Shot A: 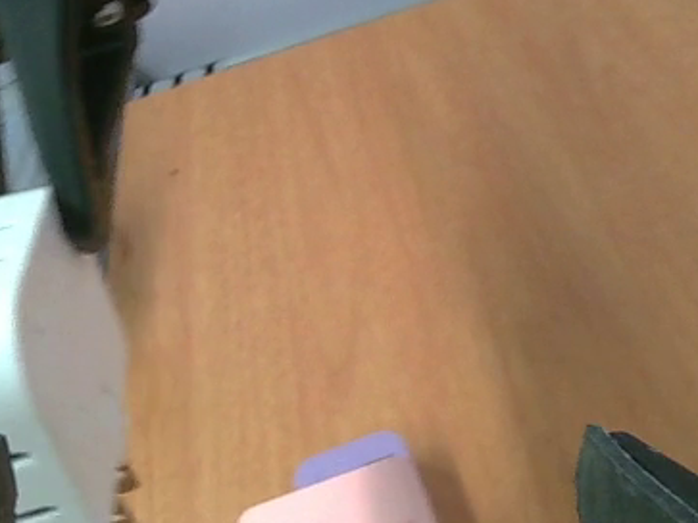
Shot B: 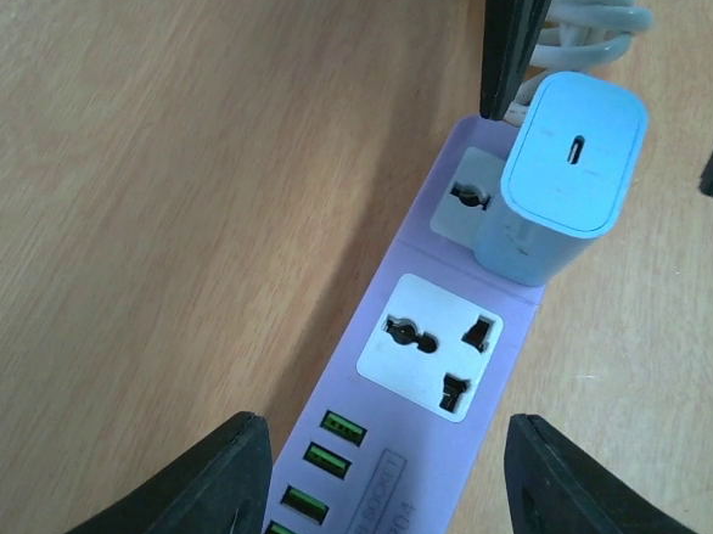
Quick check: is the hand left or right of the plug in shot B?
Left
